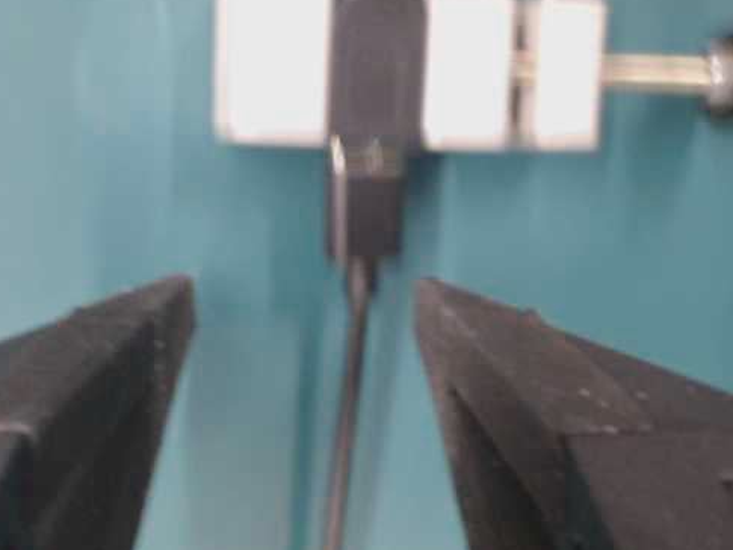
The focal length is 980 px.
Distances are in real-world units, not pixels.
1. Judging from the image, how far is the spot at (x=375, y=330) from the spot at (x=24, y=284)?
Roughly 2.5 inches in a straight line.
2. what is distance of the spot at (x=638, y=526) to the camera
It's roughly 2.9 inches from the lens.
3. Please report the distance between the lens and the spot at (x=160, y=129).
I'd say 6.7 inches.
4. i need the depth for the spot at (x=522, y=295)
Looks like 7.6 inches.
5. What's the distance to the spot at (x=375, y=330) from the camera position?
The spot at (x=375, y=330) sits about 7.3 inches away.
6. Give the depth of the spot at (x=24, y=284) relative to the camera.
6.6 inches, roughly.
7. Calculate the distance from the spot at (x=46, y=259) to the spot at (x=638, y=526).
Best guess: 4.9 inches.
